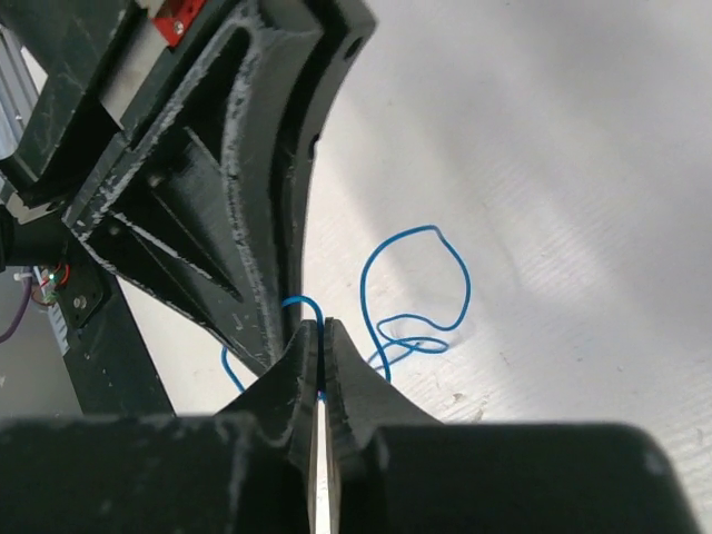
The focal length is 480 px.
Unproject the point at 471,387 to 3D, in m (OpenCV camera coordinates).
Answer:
(0.066, 0.070, 0.283)

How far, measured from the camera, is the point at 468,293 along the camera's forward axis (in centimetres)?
28.3

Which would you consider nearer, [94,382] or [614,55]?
[614,55]

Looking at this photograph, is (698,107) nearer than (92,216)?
No

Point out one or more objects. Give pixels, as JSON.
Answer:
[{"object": "blue cable", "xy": [422, 229]}]

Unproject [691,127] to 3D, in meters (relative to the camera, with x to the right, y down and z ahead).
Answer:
(0.155, -0.065, 0.231)

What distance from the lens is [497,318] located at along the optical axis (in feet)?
0.903

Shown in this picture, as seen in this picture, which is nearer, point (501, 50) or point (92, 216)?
point (92, 216)

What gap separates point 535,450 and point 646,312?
245 mm

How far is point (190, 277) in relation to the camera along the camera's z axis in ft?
0.505

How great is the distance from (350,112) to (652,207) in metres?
0.183

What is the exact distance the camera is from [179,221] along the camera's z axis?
5.70 inches

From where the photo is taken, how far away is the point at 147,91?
4.23 inches

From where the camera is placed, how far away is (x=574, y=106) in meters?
0.255

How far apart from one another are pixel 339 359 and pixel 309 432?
0.127 feet

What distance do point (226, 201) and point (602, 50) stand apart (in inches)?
8.72

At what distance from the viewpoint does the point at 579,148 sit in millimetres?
254

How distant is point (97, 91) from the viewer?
110 mm
